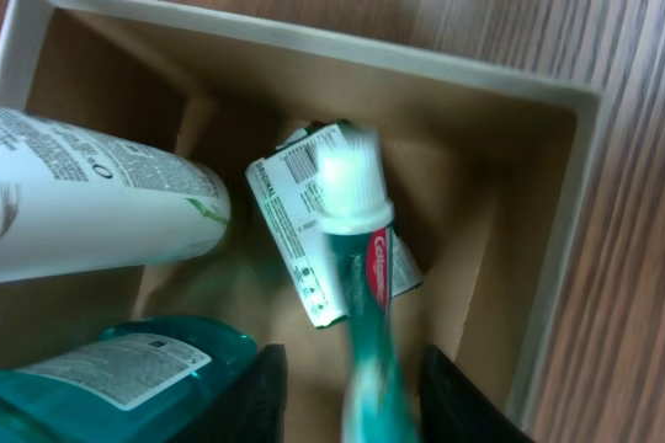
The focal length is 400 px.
Prompt: If the box at (195,80) were pushed directly toward the centre of the photo, which way would it move in the image, left or right?
Response: right

Prompt: To place a caption next to the mouthwash bottle at (117,393) outside the gap between the mouthwash bottle at (117,393) and the gripper, should it sit to the right or left of the mouthwash bottle at (117,393)?
Response: left

Prompt: Pulling the mouthwash bottle at (117,393) toward the side edge of the photo it's closest to: left or right?
Response: left

